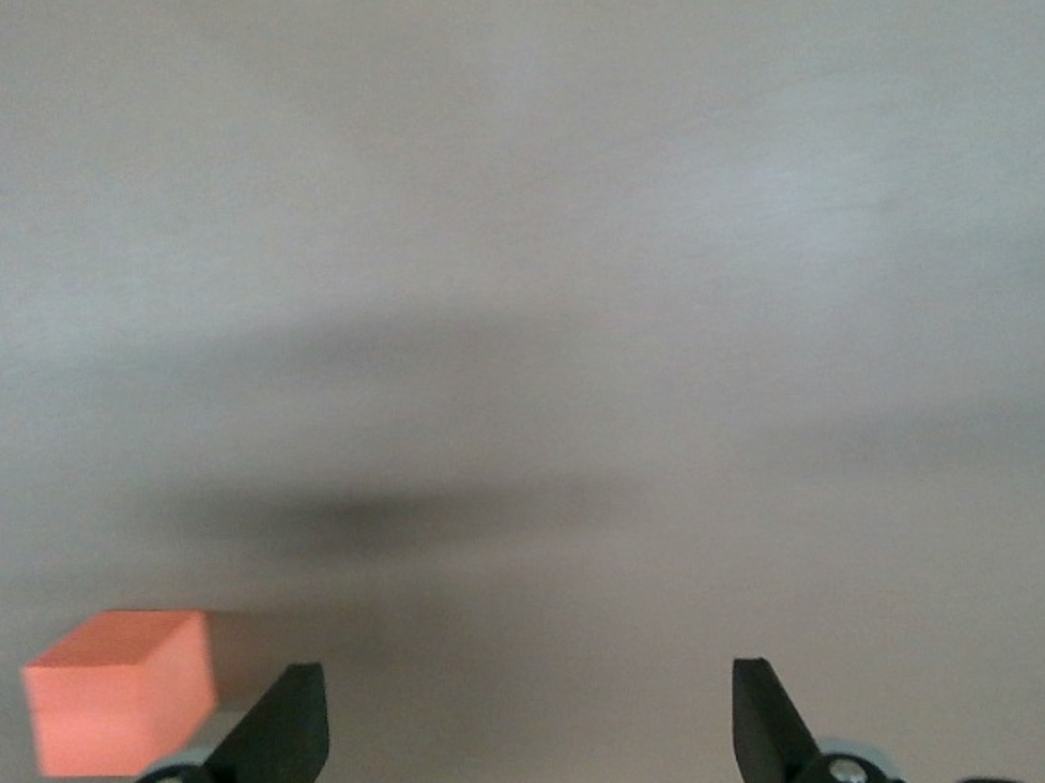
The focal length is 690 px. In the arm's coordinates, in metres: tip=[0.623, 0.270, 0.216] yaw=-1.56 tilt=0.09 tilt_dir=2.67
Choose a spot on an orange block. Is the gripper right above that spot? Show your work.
Orange block: pixel (118, 714)
Where the gripper would land: (568, 451)
Gap right in the image ≈ -0.194 m
Gap up in the image ≈ -0.091 m
Image right, in the arm's axes = (cos(yaw), sin(yaw)) = (cos(-1.56), sin(-1.56)) = (0.011, -1.000)
Image up, in the arm's axes = (-sin(yaw), cos(yaw)) = (1.000, 0.011)
Move = gap right · image right + gap up · image up = -0.194 · (0.011, -1.000) + (-0.091) · (1.000, 0.011) = (-0.093, 0.193) m
Goal = tip + move = (0.623, 0.270) + (-0.093, 0.193) = (0.530, 0.463) m
Length of the move = √((-0.093)² + 0.193²) = 0.214 m
Lined up (within 0.02 m)? 0.214 ≥ 0.02, so no
